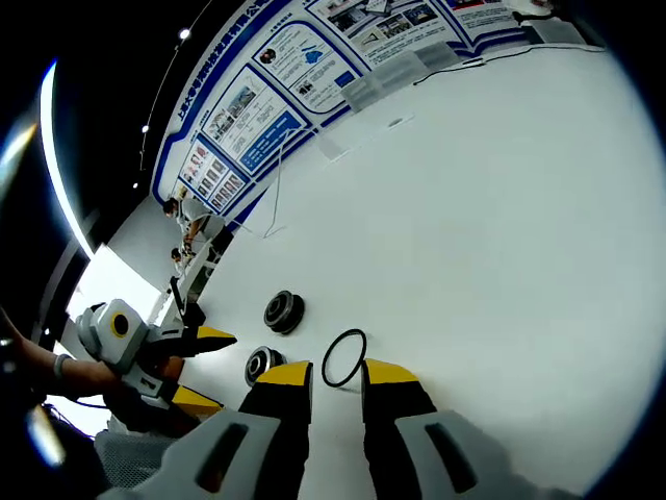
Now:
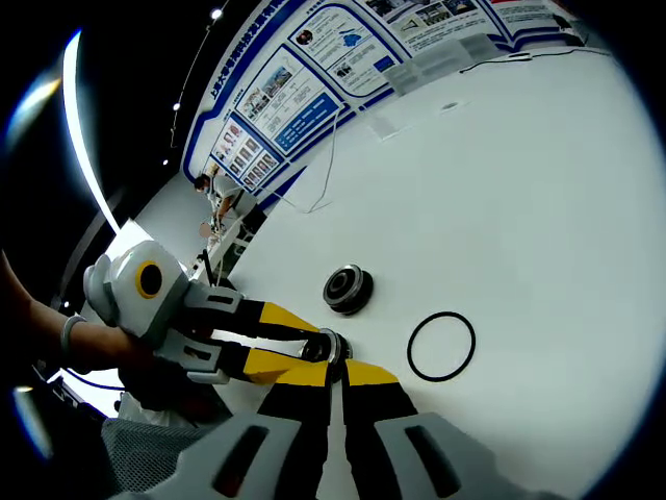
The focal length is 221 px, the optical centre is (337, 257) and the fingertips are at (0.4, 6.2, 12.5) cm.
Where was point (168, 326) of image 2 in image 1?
[134, 359]
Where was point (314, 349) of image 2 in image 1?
[255, 364]
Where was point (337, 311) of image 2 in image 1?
[276, 331]
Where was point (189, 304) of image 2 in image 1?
[150, 340]
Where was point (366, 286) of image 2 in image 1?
[297, 308]
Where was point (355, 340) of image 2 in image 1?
[288, 354]
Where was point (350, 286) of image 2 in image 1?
[282, 309]
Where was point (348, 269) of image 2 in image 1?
[281, 294]
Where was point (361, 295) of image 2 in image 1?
[293, 316]
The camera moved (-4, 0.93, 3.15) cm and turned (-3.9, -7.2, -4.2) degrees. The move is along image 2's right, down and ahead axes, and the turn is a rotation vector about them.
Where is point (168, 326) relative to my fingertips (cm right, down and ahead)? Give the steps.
Match in image 1: (134, 359)
Lens distortion: too large to triangulate
Estimated depth ~ 13.7 cm
Right of the camera ~ -14.0 cm
Down from the camera ~ 5.7 cm
From the fingertips = (right, down, depth) - fingertips = (-14.0, 5.7, 13.7) - (0.4, 6.2, 12.5) = (-14.4, -0.5, 1.2) cm
Would the fingertips close on that exact spot? no
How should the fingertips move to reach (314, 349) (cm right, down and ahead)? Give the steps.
Match in image 1: (255, 364)
Lens distortion: too large to triangulate
Estimated depth ~ 15.2 cm
Right of the camera ~ -1.6 cm
Down from the camera ~ 6.7 cm
From the fingertips = (right, down, depth) - fingertips = (-1.6, 6.7, 15.2) - (0.4, 6.2, 12.5) = (-2.0, 0.5, 2.7) cm
Would the fingertips close on that exact spot? no
